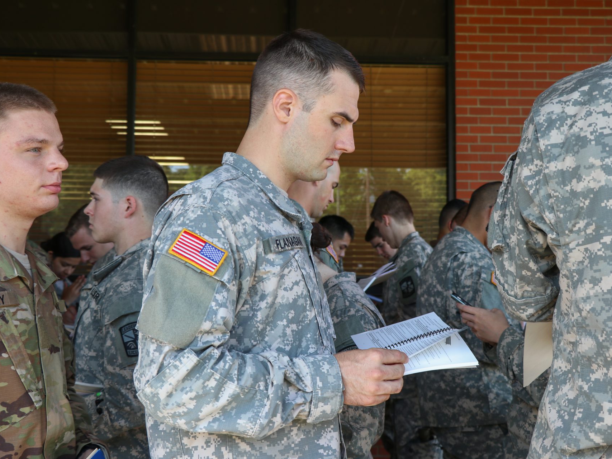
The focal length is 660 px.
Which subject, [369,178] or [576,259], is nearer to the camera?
[576,259]

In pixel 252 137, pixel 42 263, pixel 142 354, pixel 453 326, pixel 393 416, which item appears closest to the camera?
pixel 142 354

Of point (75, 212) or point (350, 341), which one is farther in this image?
point (75, 212)

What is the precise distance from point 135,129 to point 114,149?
249mm

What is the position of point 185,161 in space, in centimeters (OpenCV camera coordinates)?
(-105, -60, 577)

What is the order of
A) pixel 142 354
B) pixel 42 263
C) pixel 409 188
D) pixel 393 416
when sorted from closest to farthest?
pixel 142 354 → pixel 42 263 → pixel 393 416 → pixel 409 188

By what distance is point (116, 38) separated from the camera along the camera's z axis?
5702 millimetres

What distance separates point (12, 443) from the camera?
177 cm

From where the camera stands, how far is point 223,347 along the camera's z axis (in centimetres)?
145

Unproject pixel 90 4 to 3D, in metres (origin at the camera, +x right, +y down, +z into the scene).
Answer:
(-1.85, -1.93, 5.66)

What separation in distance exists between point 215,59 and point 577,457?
4.93 metres

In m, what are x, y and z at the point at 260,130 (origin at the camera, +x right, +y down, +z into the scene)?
(-0.12, -0.26, 1.77)

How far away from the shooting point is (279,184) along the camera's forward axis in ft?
5.80

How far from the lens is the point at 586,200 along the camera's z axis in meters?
1.49

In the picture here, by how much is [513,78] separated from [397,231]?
1.76m

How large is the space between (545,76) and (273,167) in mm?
4594

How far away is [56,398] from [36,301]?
11.5 inches

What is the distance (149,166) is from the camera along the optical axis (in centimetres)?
323

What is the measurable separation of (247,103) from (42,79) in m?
1.77

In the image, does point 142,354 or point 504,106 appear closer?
point 142,354

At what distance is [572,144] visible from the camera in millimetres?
1523

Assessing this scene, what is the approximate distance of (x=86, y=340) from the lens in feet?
9.19

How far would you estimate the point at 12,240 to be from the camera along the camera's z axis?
199 centimetres
